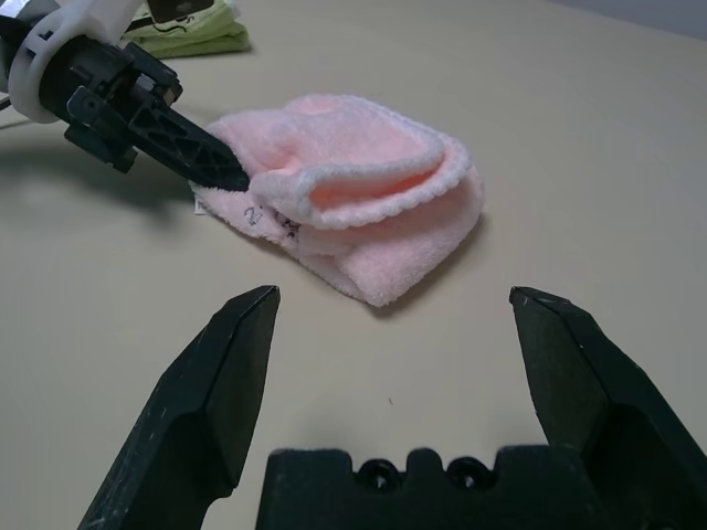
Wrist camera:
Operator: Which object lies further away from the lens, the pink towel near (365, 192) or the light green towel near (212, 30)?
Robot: My answer is the light green towel.
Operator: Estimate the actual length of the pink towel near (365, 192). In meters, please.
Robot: 0.172 meters end to end.
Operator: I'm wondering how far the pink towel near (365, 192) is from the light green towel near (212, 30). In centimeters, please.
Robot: Best guess: 38.6 centimeters.
